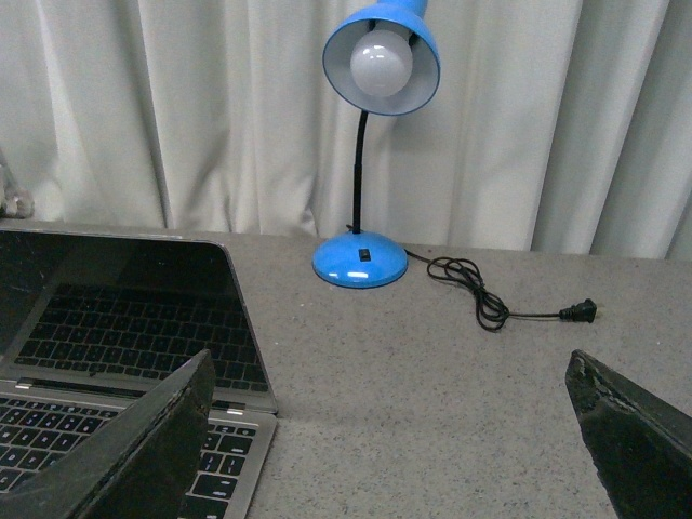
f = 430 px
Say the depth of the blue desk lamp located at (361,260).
59.8 centimetres.

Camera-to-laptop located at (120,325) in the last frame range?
33.7 centimetres.

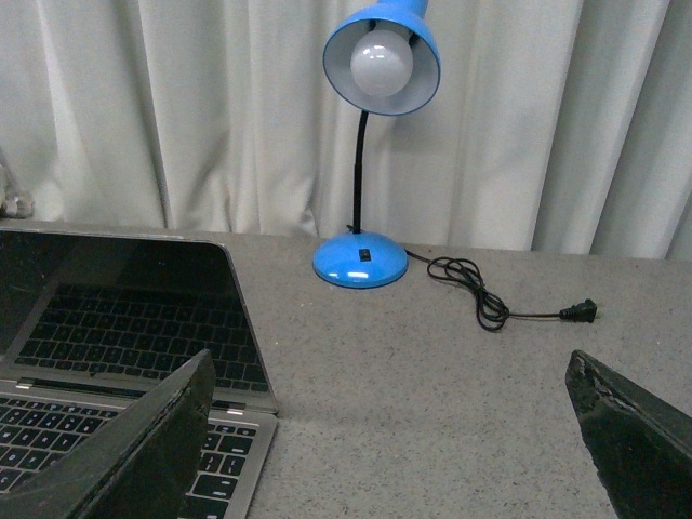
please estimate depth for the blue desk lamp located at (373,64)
39.7 centimetres.

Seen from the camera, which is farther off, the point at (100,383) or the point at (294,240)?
The point at (294,240).

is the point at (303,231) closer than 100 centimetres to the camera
Yes.

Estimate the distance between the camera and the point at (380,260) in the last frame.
60.1 centimetres.

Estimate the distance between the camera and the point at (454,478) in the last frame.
34.4 centimetres.

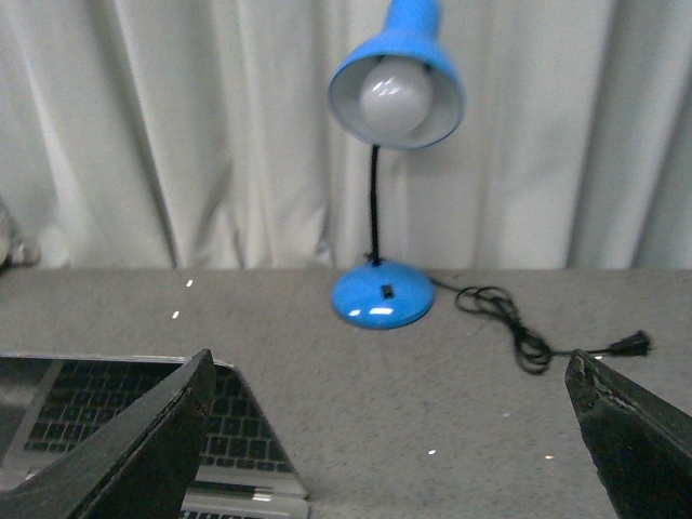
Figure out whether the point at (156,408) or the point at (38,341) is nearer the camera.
The point at (156,408).

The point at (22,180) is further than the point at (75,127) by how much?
12.8 centimetres.

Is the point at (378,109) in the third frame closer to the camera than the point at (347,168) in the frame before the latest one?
Yes.

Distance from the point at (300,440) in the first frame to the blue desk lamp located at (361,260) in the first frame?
28.1 centimetres.

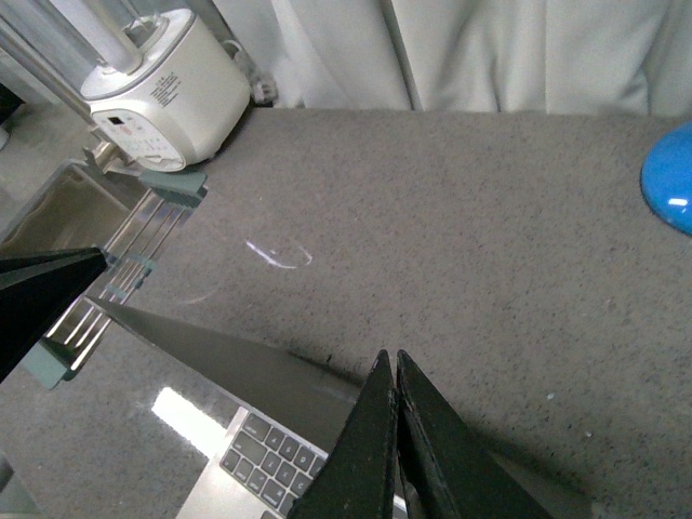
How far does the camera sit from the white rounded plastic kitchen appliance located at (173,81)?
62.0 centimetres.

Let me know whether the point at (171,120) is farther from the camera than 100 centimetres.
No.

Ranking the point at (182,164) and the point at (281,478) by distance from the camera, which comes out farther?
The point at (182,164).

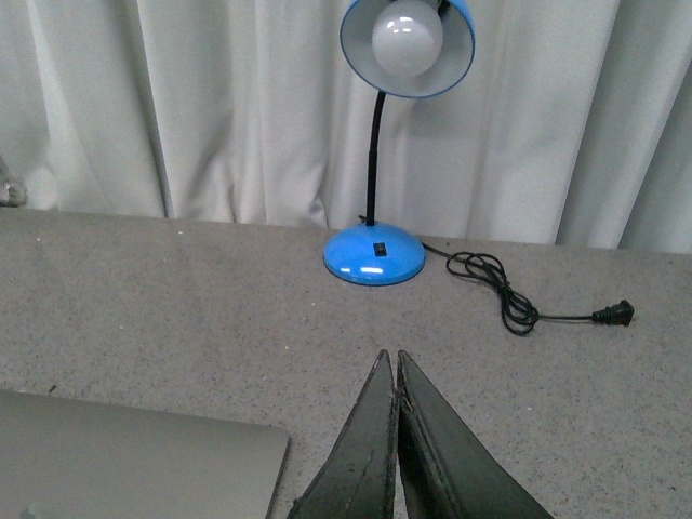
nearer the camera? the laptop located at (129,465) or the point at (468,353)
The laptop located at (129,465).

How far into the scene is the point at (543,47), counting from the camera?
49.8 centimetres.

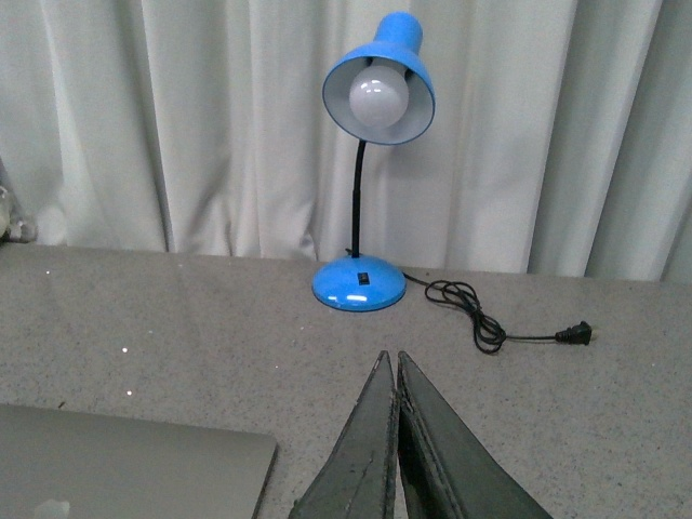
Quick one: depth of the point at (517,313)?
58.6 centimetres.

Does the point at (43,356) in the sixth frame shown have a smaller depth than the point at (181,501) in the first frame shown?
No.

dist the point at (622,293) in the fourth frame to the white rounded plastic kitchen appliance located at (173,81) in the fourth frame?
61.9 centimetres.

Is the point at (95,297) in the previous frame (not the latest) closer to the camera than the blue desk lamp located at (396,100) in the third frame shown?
No.

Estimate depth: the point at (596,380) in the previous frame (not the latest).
41.0 centimetres.

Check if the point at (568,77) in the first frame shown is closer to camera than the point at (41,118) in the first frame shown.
Yes.

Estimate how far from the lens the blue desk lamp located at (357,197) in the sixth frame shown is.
61.4 centimetres.

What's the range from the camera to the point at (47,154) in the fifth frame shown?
73.4 centimetres.

